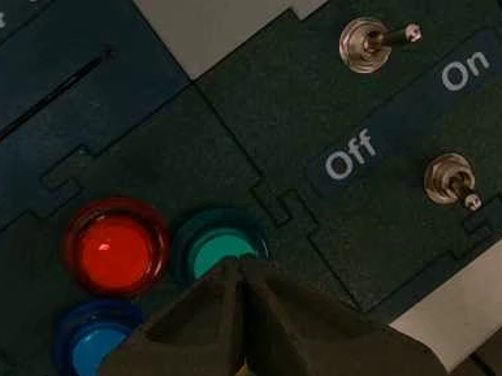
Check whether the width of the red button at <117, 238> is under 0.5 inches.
no

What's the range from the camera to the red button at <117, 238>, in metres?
0.17 metres

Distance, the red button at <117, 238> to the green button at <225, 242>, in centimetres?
3 centimetres

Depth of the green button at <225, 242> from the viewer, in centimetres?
17 centimetres

